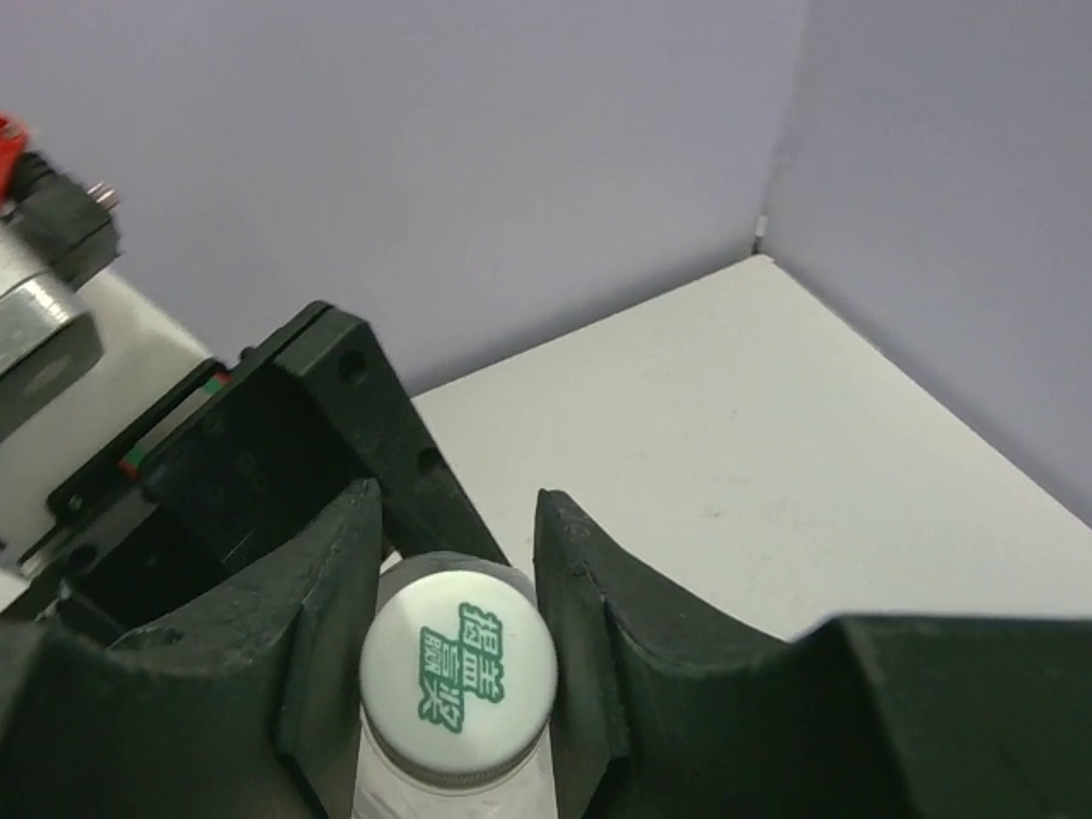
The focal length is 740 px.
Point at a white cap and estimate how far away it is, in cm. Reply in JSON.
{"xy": [459, 661], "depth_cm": 10.5}
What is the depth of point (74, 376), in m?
0.139
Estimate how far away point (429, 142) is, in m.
0.650
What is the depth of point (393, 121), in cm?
62.1
